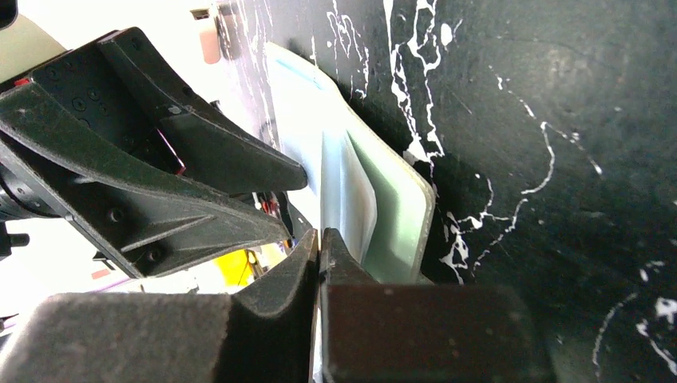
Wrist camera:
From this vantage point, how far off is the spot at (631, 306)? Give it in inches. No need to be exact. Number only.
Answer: 3
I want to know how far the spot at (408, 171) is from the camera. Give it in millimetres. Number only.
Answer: 114
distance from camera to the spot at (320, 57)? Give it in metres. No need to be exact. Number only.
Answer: 0.16
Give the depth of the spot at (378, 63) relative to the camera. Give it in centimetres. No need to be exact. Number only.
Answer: 12
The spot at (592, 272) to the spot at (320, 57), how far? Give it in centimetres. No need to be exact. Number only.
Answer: 13
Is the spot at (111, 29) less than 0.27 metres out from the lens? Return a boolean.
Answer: false
